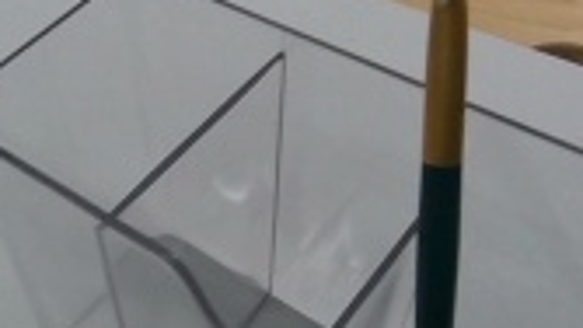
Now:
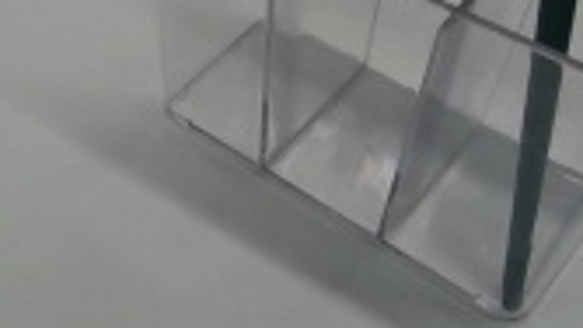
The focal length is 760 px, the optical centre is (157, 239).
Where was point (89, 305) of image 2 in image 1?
out of view
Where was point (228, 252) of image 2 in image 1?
out of view
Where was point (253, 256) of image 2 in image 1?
out of view
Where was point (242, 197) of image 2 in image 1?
out of view
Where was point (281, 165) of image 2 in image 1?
out of view
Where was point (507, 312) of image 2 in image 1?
out of view
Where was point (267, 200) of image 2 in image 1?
out of view
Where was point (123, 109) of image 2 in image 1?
out of view
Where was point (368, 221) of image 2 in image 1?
out of view
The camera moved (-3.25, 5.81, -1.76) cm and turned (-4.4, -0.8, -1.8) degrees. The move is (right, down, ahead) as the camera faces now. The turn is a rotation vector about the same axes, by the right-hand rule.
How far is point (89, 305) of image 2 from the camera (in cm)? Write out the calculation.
Match in image 1: out of view, so can't triangulate
Depth by eye ≈ 21.3 cm
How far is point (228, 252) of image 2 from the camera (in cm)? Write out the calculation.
Match in image 1: out of view, so can't triangulate
Depth by eye ≈ 21.9 cm
